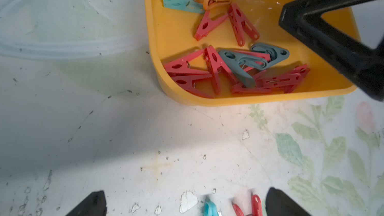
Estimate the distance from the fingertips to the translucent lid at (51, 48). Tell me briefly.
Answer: 187 mm.
